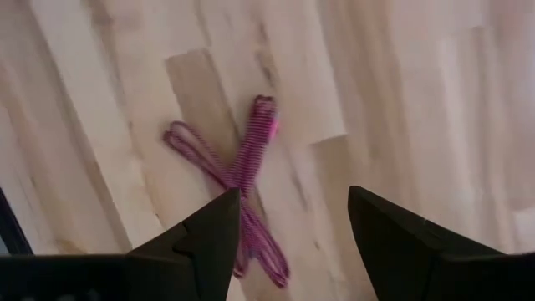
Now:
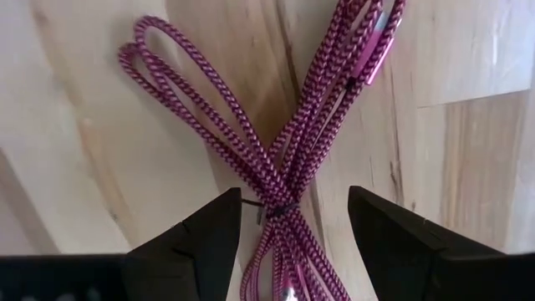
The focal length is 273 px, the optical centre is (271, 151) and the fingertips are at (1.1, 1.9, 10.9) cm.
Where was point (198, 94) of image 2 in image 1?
[198, 151]
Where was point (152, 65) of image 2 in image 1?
[178, 140]
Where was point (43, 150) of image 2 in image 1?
[123, 183]
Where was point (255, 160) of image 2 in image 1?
[224, 177]
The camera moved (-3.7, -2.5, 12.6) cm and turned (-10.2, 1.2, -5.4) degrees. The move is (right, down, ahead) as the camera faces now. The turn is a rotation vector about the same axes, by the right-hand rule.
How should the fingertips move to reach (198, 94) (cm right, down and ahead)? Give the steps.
In image 1: (198, 151)
Lens distortion: small
Corrected for the turn = (198, 151) rotated by (10.2, -1.2, 5.4) degrees = (193, 94)
Parallax in x = 193 - 198 = -5 px, too small to triangulate
Depth ≈ 10.3 cm
Right of the camera = (x - centre x) × depth / focal length = (198 - 271) × 10.3 / 273 = -2.8 cm
Down from the camera = (y - centre y) × depth / focal length = (94 - 151) × 10.3 / 273 = -2.2 cm
Offset = (right, down, depth) - fingertips = (-2.8, -2.2, 10.3) - (1.1, 1.9, 10.9) = (-3.9, -4.1, -0.6) cm
Between the fingers? no
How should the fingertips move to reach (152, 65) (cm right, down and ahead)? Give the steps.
In image 1: (178, 140)
Lens distortion: small
Corrected for the turn = (178, 140) rotated by (10.2, -1.2, 5.4) degrees = (173, 81)
Parallax in x = 173 - 152 = 21 px
Pixels from centre = 173 - 271 = -98 px
Depth = (focal length × move right - pixels from centre × move ahead) / parallax = (273 × (-3.7) - (-98) × 12.6) / 21 = (-1010.1 - (-1234.8)) / 21 = 224.7 / 21 = 10.7 cm
Right of the camera = (x - centre x) × depth / focal length = (152 - 271) × 10.7 / 273 = -4.7 cm
Down from the camera = (y - centre y) × depth / focal length = (65 - 151) × 10.7 / 273 = -3.4 cm
Offset = (right, down, depth) - fingertips = (-4.7, -3.4, 10.7) - (1.1, 1.9, 10.9) = (-5.8, -5.3, -0.2) cm
Between the fingers? no
